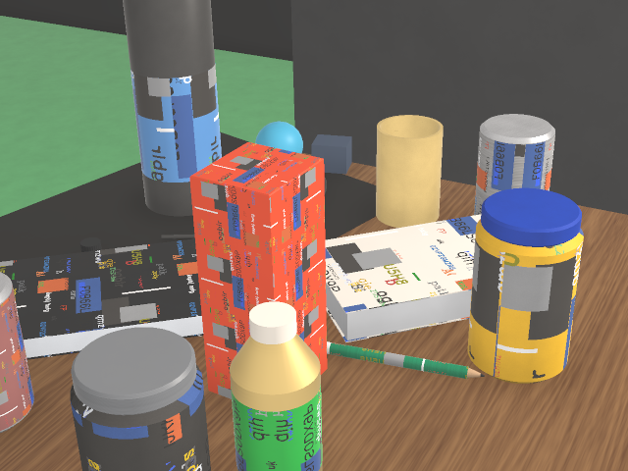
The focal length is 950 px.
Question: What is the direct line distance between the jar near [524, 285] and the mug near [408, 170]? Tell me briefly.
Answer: Approximately 28.2 cm.

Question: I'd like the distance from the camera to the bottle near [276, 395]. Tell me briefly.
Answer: I'd say 59.2 cm.

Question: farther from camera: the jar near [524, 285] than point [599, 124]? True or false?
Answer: false

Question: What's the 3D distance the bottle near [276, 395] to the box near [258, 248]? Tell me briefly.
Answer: ~11.2 cm

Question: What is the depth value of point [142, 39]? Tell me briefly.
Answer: It's about 93.7 cm away.

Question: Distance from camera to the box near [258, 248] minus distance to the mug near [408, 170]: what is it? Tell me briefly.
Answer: -30.1 cm, approximately.

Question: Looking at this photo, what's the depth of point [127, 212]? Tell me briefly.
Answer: It's roughly 103.3 cm from the lens.

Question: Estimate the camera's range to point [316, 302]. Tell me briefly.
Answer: It's roughly 72.6 cm from the lens.

